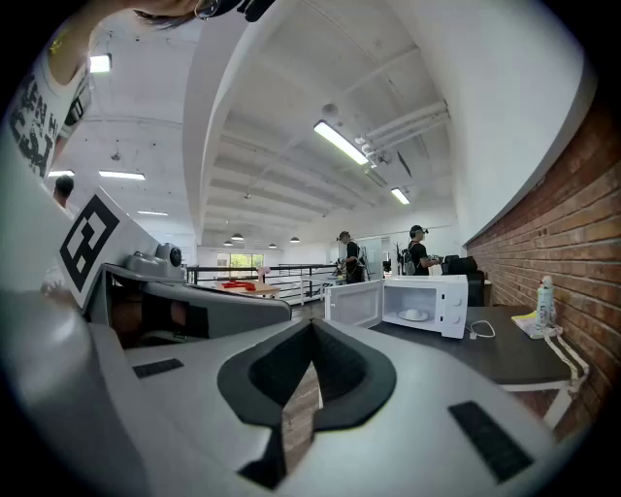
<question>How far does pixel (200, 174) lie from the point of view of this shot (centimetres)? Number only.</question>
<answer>137.8</answer>
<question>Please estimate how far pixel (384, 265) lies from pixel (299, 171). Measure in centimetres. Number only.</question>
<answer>425.5</answer>
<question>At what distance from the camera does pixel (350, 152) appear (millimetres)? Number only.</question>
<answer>2055</answer>
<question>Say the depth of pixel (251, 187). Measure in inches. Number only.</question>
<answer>148.2</answer>
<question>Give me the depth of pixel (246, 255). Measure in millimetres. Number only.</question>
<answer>5113</answer>
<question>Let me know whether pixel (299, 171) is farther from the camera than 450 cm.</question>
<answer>no</answer>
